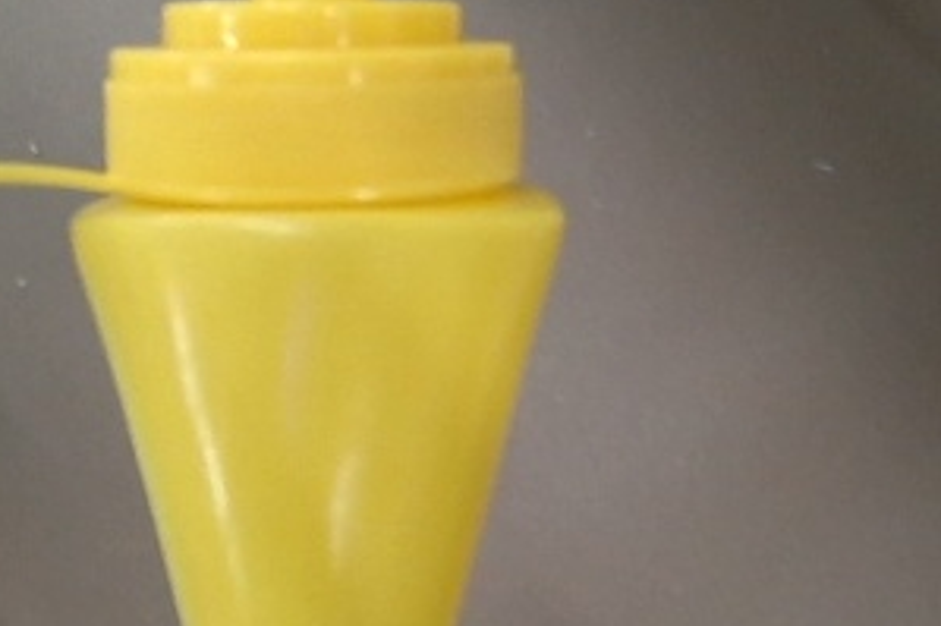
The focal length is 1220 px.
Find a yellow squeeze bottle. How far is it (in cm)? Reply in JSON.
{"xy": [322, 250], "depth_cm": 8.8}
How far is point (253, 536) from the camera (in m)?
0.09
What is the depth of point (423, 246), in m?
0.09
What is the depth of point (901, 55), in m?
0.39
